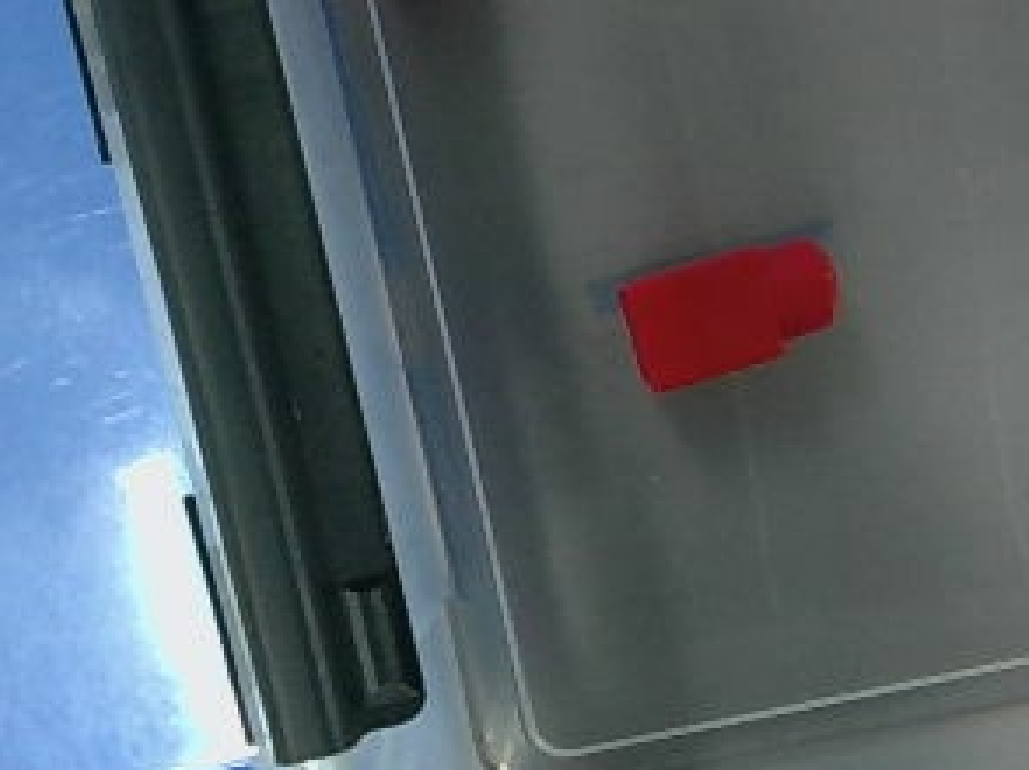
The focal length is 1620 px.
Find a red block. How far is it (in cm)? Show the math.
Location: (715, 316)
Endpoints: (630, 340), (839, 280)
Size in pixels = √((839 - 630)² + (340 - 280)²) = 217 px
Physical size ≈ 6.2 cm
Distance = focal length · physical size / size in pixels = 1620 · 6.2 / 217 = 46.3 cm
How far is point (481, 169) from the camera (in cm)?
47.5
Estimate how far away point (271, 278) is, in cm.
31.5
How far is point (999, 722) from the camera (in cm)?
49.5
